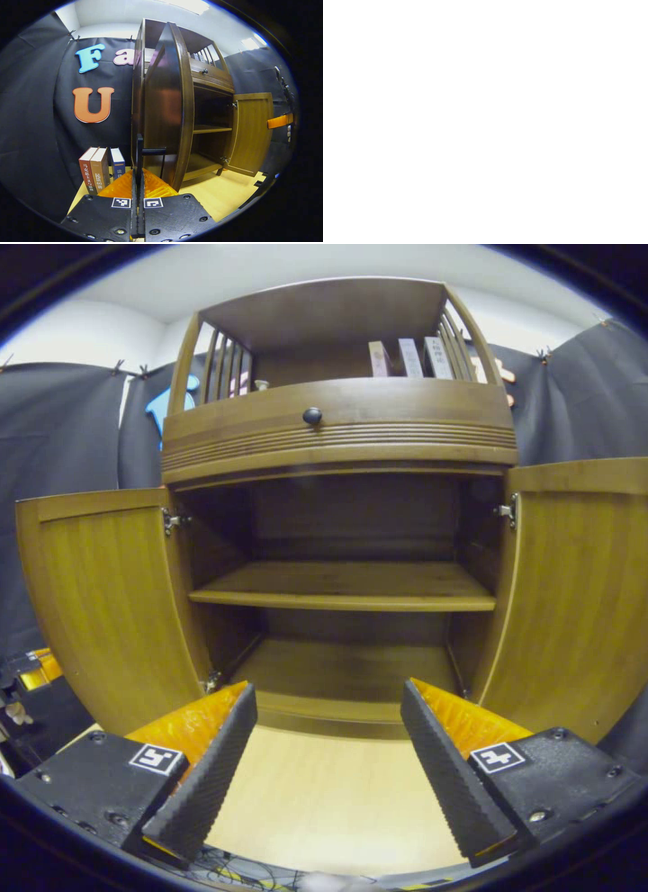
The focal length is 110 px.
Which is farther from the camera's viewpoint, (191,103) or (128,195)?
(191,103)

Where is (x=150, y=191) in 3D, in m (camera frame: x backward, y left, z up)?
(-0.076, 0.006, -0.071)

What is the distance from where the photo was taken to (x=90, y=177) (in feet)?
0.830

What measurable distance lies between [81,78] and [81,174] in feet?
2.841

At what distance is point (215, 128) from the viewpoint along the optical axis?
504 mm

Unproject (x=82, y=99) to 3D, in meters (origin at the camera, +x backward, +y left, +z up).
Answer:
(-0.583, 0.539, 0.175)

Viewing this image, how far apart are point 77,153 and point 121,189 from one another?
31.11 inches

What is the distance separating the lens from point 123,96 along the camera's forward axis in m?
0.714

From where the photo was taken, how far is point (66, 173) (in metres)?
0.474

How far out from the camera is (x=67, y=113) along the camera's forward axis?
529 mm

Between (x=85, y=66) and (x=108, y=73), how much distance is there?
207mm

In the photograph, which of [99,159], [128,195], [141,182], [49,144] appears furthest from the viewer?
[49,144]

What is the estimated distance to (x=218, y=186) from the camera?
44.0 cm

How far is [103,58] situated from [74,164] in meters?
0.999

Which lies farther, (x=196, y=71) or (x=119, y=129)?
(x=119, y=129)

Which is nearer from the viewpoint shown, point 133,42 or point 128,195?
point 128,195

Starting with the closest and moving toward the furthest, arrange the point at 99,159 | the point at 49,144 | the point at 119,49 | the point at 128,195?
the point at 128,195
the point at 99,159
the point at 49,144
the point at 119,49

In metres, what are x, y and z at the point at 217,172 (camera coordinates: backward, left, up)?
(-0.574, -0.400, -0.378)

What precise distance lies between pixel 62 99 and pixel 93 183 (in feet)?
2.195

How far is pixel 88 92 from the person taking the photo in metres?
0.601

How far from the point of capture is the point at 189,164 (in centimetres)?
61.6

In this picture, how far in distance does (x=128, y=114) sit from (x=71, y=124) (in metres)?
0.435

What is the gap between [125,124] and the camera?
0.730 metres
